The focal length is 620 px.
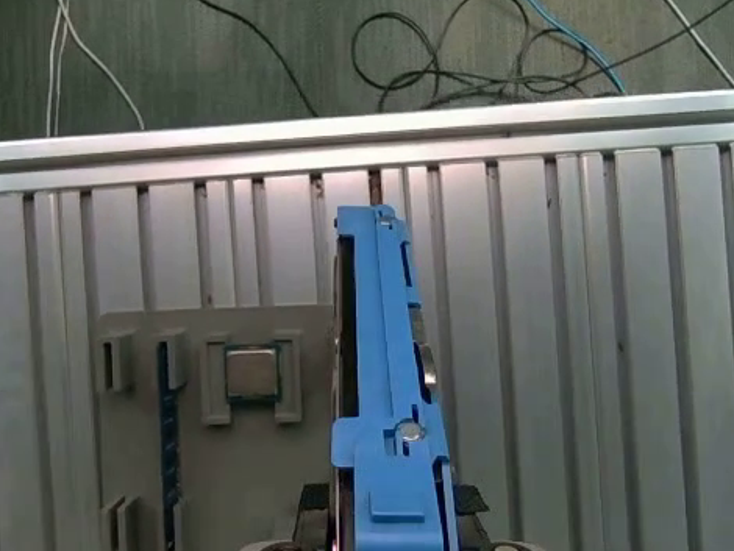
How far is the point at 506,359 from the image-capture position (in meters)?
0.43

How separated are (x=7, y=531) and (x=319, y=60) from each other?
1058mm

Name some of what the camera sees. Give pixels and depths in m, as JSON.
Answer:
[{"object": "grey tray", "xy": [242, 472], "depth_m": 0.413}, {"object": "disk", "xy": [411, 431], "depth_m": 0.140}, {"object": "ribbed table", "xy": [631, 362], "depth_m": 0.426}]

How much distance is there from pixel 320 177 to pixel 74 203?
17.1 centimetres

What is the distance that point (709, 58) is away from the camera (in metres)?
1.29

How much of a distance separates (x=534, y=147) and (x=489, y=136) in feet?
0.10

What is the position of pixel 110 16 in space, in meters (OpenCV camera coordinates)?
(-0.533, -0.538, 1.259)

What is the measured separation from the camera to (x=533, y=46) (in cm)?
127.6

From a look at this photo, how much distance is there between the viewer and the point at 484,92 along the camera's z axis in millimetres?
1271

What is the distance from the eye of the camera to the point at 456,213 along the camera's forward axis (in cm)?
42.5

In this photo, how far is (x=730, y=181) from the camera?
1.414 ft

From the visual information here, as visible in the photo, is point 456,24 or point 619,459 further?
point 456,24

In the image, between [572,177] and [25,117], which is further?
[25,117]

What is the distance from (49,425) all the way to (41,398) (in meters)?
0.02

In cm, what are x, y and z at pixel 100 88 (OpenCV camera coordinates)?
(-55.1, -38.8, 125.7)

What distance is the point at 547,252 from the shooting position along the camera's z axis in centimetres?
42.7

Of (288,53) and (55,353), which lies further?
(288,53)

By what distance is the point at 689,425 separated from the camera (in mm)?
429
